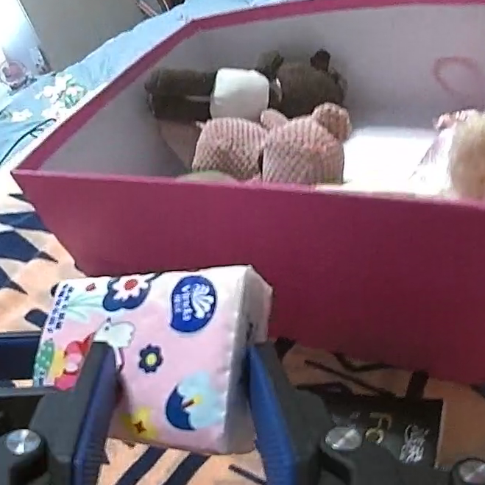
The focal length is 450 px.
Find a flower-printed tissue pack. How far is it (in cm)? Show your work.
Position in the image: (177, 331)
Endpoints: (139, 442), (161, 273)
Size in the image = sqrt((161 - 139)**2 + (442 - 273)**2) = 170 px
True size ~ 4.8 cm
Depth = focal length * true size / size in the image = 450 * 4.8 / 170 = 12.7 cm
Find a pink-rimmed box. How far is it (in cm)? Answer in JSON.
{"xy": [430, 284], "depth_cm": 14.2}
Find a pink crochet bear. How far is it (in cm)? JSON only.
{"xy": [304, 148], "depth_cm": 24.4}
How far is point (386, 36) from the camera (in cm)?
29.7
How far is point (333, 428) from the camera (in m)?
0.08
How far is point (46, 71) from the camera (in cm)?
242.5
